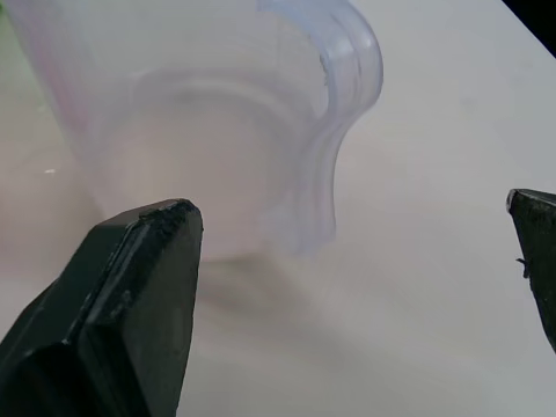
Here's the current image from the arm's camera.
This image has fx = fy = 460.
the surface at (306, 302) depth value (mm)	143
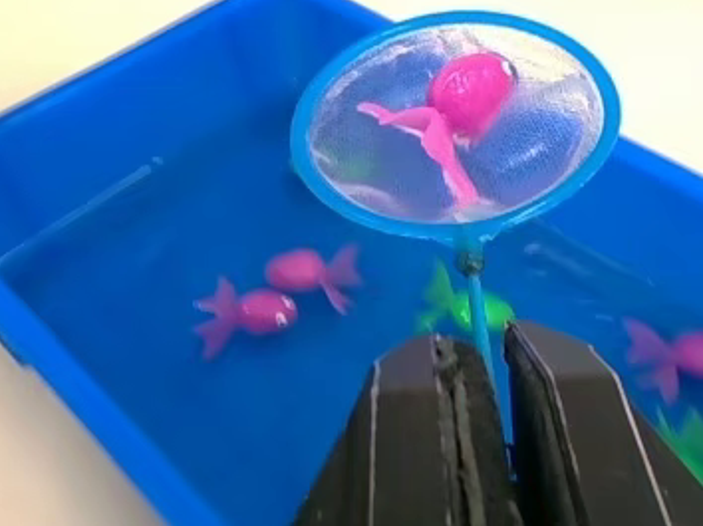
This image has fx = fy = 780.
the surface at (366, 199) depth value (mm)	168
